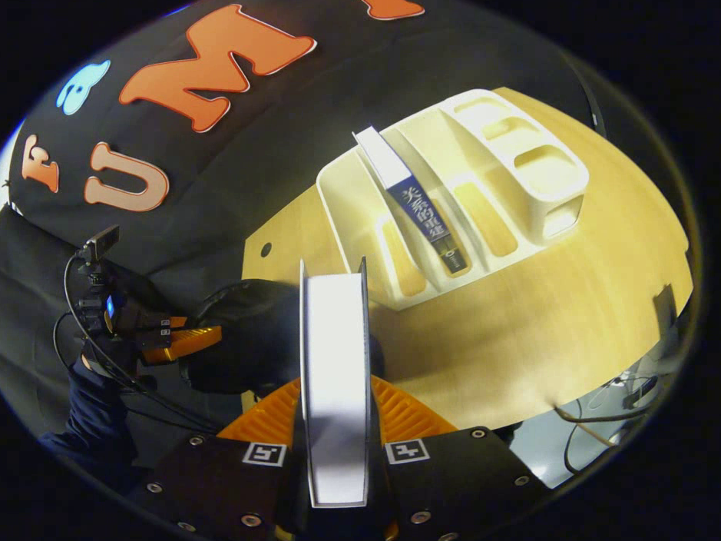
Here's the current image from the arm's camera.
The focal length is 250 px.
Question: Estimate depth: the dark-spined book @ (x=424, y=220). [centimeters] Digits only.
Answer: 24.5

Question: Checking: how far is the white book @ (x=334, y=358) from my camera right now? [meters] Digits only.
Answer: 0.114

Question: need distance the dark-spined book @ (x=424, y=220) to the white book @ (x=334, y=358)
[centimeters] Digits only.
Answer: 18.7

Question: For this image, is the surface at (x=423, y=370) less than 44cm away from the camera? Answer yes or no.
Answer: Yes

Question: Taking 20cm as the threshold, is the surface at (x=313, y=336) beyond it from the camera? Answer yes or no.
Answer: No

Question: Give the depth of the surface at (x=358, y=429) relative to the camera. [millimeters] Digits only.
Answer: 97

